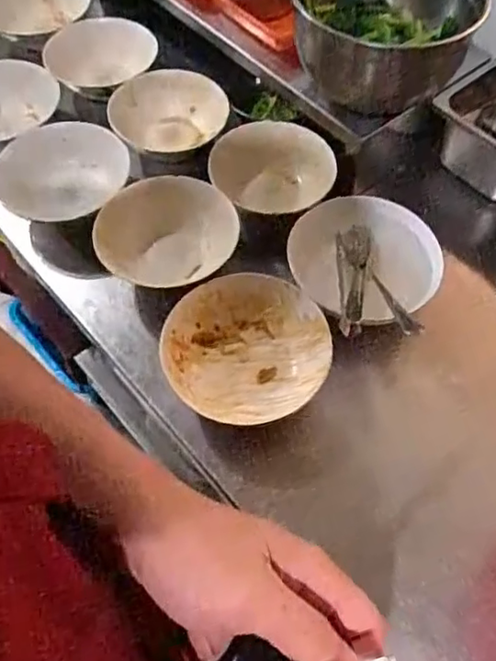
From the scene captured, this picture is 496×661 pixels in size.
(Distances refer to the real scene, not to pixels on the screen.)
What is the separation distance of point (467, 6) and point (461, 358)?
41.4 cm

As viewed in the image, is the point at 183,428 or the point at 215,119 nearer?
the point at 183,428

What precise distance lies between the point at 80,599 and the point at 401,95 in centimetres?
64.4

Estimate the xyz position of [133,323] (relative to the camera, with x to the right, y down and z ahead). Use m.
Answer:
(-0.128, -0.009, 0.679)

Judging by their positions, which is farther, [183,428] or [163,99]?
[163,99]

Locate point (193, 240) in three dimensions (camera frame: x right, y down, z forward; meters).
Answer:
(-0.064, -0.108, 0.710)

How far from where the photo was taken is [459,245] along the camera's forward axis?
0.84 metres

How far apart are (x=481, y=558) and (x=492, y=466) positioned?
0.288 ft

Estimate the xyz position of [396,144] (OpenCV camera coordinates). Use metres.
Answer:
(0.195, -0.245, 0.771)

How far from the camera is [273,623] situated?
0.847ft

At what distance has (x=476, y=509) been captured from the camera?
575 mm

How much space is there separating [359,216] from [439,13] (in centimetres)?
27.0

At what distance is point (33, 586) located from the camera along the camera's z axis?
0.920ft

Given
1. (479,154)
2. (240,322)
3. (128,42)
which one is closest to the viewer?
(240,322)

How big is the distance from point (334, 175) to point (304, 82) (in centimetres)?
12.4

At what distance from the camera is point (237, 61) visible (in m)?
0.80

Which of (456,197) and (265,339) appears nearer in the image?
(265,339)

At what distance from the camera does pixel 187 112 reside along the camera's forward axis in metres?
0.83

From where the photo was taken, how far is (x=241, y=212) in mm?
697

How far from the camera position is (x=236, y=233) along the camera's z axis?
703mm

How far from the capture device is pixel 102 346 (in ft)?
2.27

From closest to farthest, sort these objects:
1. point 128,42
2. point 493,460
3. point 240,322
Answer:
point 493,460 → point 240,322 → point 128,42

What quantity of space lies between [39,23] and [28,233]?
0.52 metres
